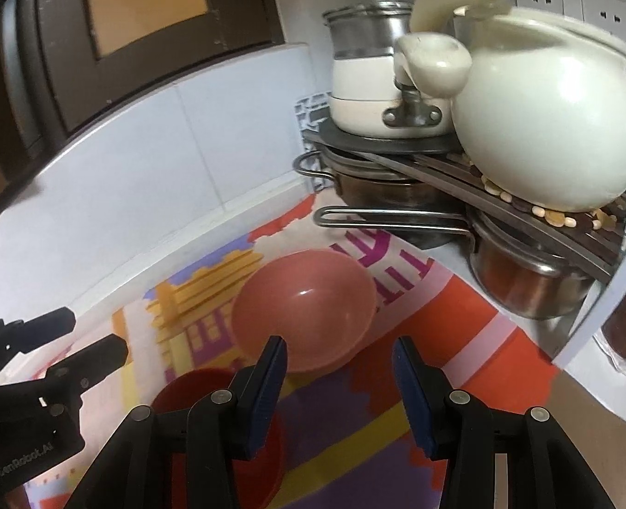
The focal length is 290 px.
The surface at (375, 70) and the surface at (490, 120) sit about 14.1 cm from each other.
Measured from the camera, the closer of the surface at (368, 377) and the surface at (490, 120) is the surface at (490, 120).
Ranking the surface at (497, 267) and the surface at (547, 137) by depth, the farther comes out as the surface at (497, 267).
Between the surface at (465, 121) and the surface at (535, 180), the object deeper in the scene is the surface at (465, 121).
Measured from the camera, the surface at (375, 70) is 22.5 cm away.
